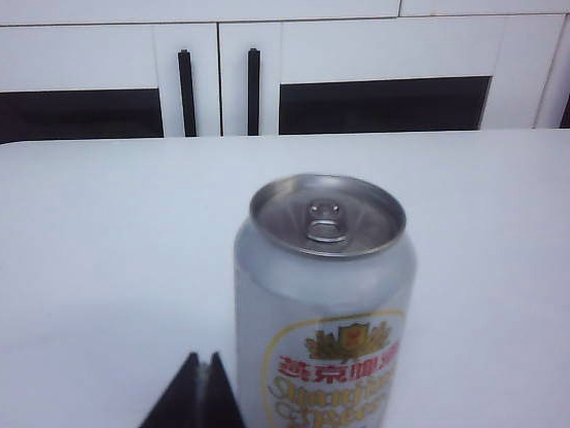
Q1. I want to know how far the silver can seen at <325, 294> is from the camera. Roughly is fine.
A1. Somewhere near 15 cm.

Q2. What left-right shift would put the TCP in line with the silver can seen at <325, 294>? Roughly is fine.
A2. For the silver can seen at <325, 294>: 3 cm right.

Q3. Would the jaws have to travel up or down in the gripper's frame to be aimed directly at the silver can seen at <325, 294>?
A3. In gripper coordinates, pointing straight at the silver can seen at <325, 294> requires the gripper to move down.

